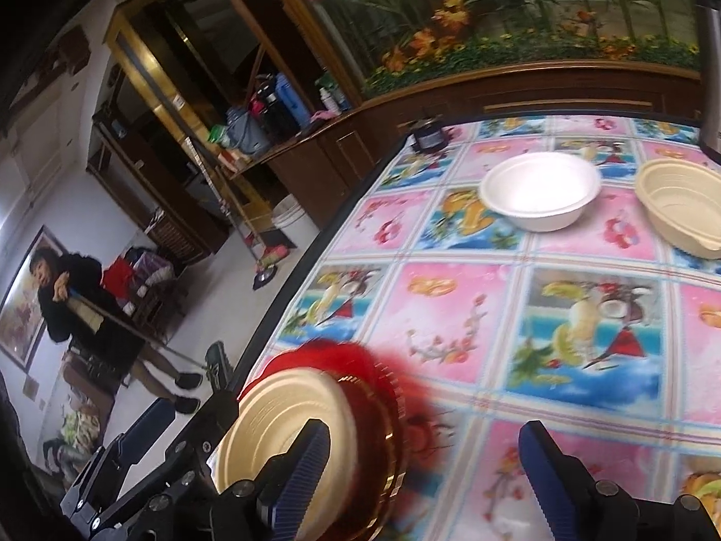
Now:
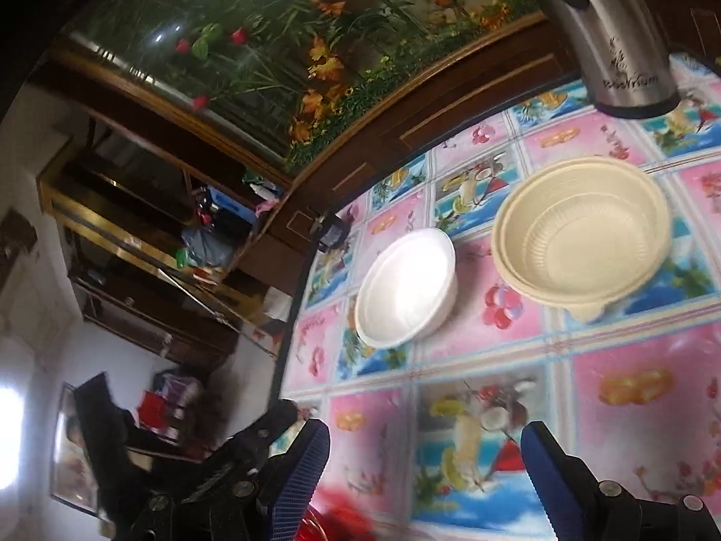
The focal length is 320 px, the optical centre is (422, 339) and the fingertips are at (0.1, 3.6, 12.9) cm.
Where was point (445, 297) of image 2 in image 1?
[582, 206]
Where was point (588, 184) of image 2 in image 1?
[699, 185]
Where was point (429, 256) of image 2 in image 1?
[563, 175]
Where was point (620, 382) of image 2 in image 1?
[713, 311]
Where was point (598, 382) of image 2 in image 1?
[698, 306]
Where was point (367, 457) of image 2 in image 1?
[448, 322]
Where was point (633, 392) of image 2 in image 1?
out of view
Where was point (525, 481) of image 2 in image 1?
[642, 366]
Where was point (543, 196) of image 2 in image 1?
[668, 176]
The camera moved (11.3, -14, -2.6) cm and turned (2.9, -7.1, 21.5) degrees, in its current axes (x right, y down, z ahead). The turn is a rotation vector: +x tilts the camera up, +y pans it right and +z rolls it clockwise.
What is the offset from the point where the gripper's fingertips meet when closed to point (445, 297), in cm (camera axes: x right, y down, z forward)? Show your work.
Match in image 1: (582, 206)
Lens distortion: too large to triangulate
Depth ~ 28.2 cm
Right of the camera = (x - centre x) * depth / focal length = (445 - 422) * 28.2 / 320 = 2.0 cm
Down from the camera = (y - centre y) * depth / focal length = (297 - 339) * 28.2 / 320 = -3.7 cm
Offset = (right, down, depth) - fingertips = (2.0, -3.7, 28.2) - (0.1, 3.6, 12.9) = (1.9, -7.3, 15.3) cm
Would the fingertips close on that exact spot? no
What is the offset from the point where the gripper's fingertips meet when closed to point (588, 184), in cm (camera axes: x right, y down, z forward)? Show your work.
Match in image 1: (699, 185)
Lens distortion: too large to triangulate
Depth ~ 22.9 cm
Right of the camera ~ 14.5 cm
Down from the camera ~ -13.6 cm
Offset = (right, down, depth) - fingertips = (14.5, -13.6, 22.9) - (0.1, 3.6, 12.9) = (14.4, -17.2, 10.0) cm
Would the fingertips close on that exact spot? no
